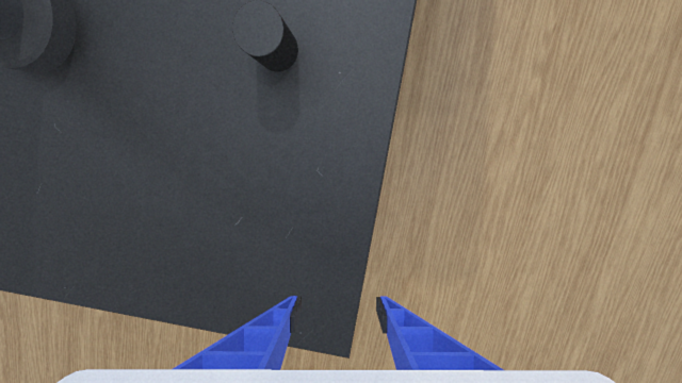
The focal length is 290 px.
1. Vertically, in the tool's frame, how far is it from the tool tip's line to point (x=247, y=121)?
up: 5.0 inches
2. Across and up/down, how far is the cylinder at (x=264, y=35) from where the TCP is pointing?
left: 2.0 inches; up: 6.8 inches
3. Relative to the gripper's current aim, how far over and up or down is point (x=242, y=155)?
left: 3.5 inches; up: 3.8 inches
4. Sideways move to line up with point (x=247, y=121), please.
left: 3.2 inches
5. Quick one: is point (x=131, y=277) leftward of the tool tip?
yep
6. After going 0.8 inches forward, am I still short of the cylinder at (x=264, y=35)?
yep
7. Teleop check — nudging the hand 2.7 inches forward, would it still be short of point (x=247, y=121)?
yep
